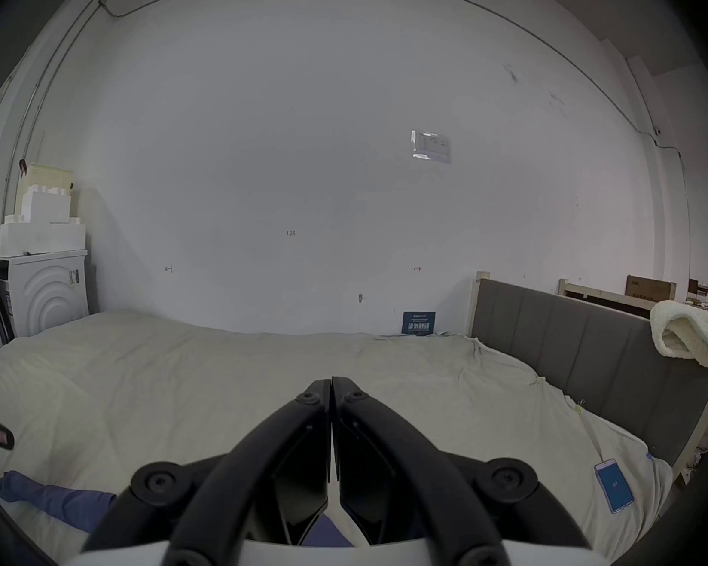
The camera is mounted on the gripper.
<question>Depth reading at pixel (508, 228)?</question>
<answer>47.9 in</answer>
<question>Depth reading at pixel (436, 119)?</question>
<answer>42.2 in</answer>
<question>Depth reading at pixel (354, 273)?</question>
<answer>44.5 in</answer>
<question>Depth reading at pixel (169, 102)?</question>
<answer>33.2 in</answer>
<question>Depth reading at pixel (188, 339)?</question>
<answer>32.7 in</answer>
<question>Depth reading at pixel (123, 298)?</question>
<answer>38.1 in</answer>
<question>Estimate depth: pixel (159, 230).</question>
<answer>37.8 in</answer>
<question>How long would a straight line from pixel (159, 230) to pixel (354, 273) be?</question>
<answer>40.6 in</answer>
